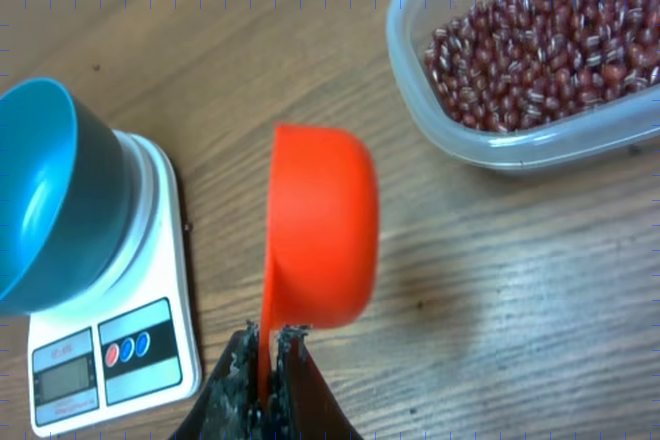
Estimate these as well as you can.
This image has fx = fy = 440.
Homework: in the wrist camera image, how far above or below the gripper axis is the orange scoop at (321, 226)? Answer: Up 26 mm.
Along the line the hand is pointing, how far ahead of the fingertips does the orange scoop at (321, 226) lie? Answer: Roughly 11 mm.
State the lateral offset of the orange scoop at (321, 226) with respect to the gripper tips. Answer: Right 10 mm.
